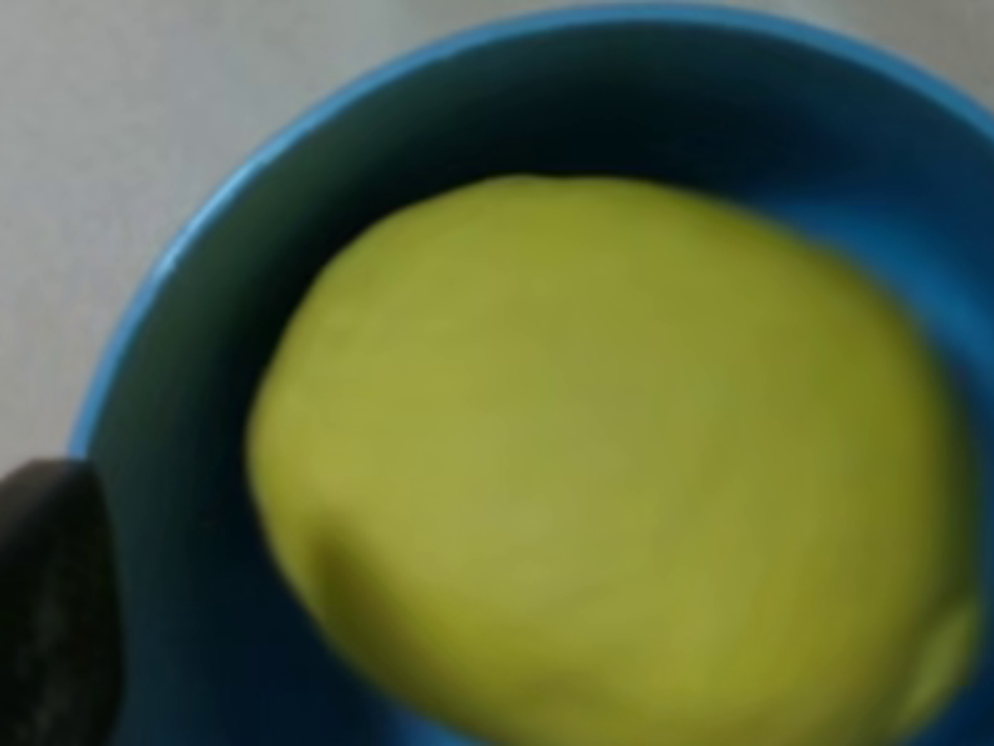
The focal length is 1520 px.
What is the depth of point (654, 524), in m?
0.134
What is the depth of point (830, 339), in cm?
14.4
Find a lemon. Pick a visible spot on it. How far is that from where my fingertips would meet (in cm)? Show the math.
Where the fingertips would meet: at (682, 546), depth ≈ 12.0 cm
Lemon: at (614, 466), depth ≈ 13.6 cm
Ahead = object depth - fingertip depth = 13.6 - 12.0 = 1.6 cm
Right of the fingertips ≈ -0.6 cm
Down from the fingertips ≈ -0.3 cm
Total distance = √(ahead² + right² + down²) = √(1.6² + (-0.6)² + (-0.3)²) = 1.7 cm
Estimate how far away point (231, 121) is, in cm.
21.0
